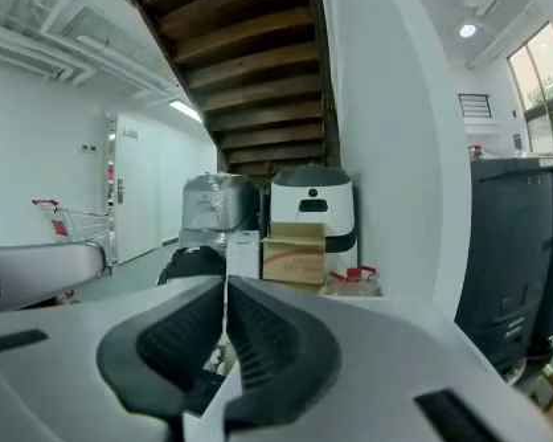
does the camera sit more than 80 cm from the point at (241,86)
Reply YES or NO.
YES
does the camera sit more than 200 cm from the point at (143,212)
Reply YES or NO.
YES
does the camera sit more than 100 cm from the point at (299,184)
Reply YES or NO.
YES
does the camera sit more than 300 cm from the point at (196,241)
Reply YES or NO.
NO
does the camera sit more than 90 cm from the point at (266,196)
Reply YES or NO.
YES
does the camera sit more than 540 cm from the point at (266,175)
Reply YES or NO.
NO
